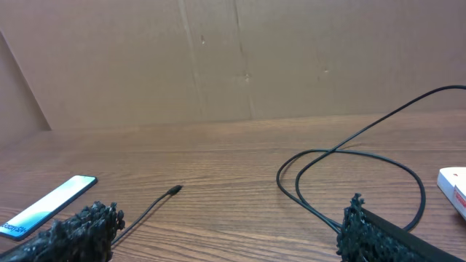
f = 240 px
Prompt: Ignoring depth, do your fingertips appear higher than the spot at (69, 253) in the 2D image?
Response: Yes.

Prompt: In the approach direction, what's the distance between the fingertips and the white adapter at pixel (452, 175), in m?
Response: About 0.187 meters.

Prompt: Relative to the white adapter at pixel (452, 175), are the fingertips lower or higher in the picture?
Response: Lower.

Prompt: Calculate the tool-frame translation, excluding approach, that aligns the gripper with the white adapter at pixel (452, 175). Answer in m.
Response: 0.291 meters right, then 0.111 meters down.

